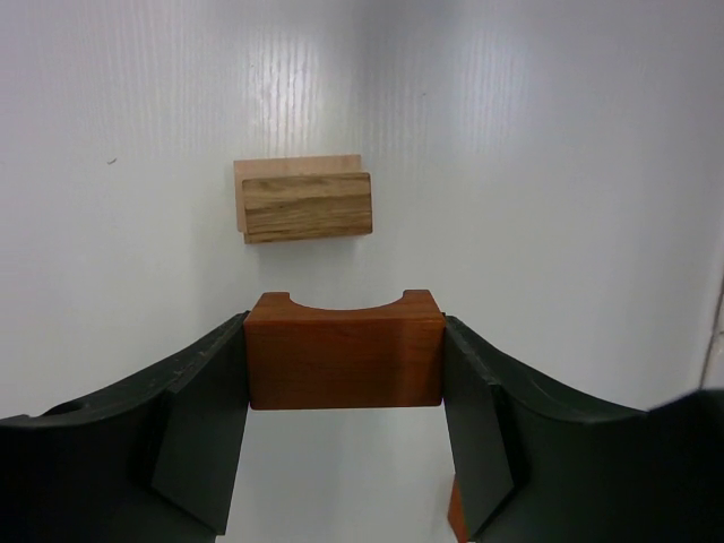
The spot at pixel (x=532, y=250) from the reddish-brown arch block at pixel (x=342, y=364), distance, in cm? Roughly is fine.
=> Approximately 22 cm.
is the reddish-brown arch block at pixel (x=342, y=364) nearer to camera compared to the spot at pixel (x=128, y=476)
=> no
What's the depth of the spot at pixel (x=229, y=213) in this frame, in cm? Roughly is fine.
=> The camera is 27 cm from the spot at pixel (x=229, y=213).
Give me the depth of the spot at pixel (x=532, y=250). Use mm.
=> The camera is 312 mm from the spot at pixel (x=532, y=250).
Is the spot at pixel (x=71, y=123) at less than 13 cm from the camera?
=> no
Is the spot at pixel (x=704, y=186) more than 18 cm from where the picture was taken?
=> yes
